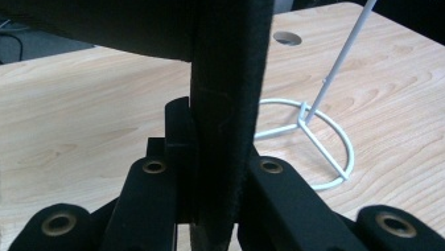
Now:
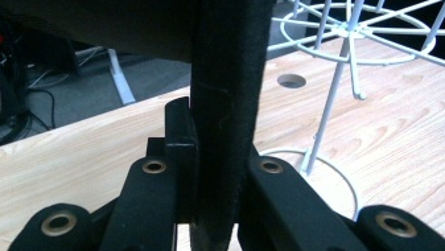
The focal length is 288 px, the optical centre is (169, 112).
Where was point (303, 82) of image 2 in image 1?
[298, 41]
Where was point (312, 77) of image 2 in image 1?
[308, 37]
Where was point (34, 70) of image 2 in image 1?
[1, 12]
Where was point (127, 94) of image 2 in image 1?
hidden
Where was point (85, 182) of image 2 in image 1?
[64, 116]
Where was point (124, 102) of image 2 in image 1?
hidden
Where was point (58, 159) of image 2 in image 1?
[34, 90]
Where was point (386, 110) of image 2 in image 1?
[378, 74]
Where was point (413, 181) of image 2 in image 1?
[401, 140]
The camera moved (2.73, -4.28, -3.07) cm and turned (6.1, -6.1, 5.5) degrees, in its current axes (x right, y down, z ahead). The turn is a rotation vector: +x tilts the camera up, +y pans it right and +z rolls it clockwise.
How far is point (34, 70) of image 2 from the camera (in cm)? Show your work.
Match in image 1: (1, 12)
Lens distortion: small
With the camera's turn undone = (1, 12) rotated by (-6.1, 6.1, -5.5) degrees = (37, 63)
Parallax in y = 63 - 70 = -7 px, too small to triangulate
Depth by eye ~ 194.7 cm
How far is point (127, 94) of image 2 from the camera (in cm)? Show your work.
Match in image 1: hidden, so can't triangulate
Depth by eye ~ 158.7 cm
